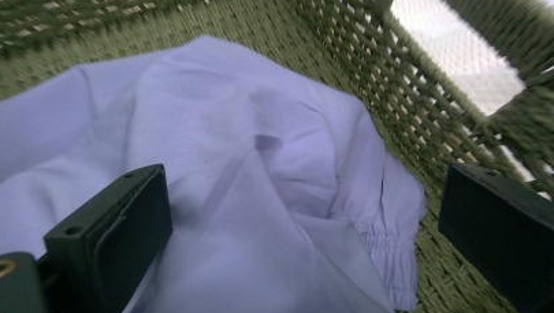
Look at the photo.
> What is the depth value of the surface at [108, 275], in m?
That's 0.062 m.
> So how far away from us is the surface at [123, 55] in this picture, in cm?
22.2 cm or so.
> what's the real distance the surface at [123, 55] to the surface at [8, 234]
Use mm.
About 154 mm, straight-line.
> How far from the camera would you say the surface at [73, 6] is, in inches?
The camera is 8.3 in from the surface at [73, 6].
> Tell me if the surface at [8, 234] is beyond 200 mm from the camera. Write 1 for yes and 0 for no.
0
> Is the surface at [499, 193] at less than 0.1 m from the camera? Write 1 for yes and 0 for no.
1
